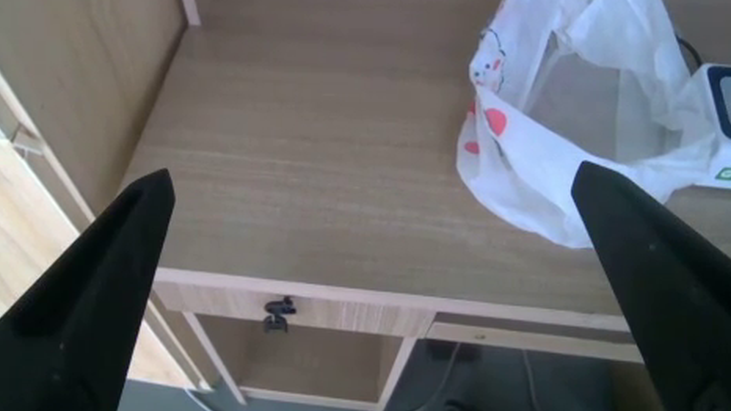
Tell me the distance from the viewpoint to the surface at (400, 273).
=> About 18.2 inches.
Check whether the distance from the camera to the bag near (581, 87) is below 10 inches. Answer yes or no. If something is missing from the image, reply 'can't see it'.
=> no
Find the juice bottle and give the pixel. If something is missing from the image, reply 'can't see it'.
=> can't see it
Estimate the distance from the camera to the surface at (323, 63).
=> It's about 23.9 inches away.
